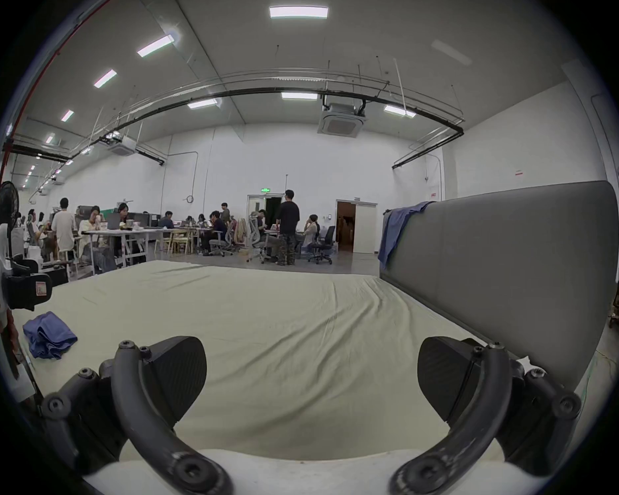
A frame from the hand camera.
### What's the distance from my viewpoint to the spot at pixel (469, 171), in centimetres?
505.6 cm

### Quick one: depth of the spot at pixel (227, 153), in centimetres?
684.9 cm

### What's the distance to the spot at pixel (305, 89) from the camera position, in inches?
120.6 in

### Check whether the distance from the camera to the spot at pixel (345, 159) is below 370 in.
Yes

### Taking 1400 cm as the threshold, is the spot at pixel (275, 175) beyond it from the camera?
No

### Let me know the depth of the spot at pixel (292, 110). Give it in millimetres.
5849 mm

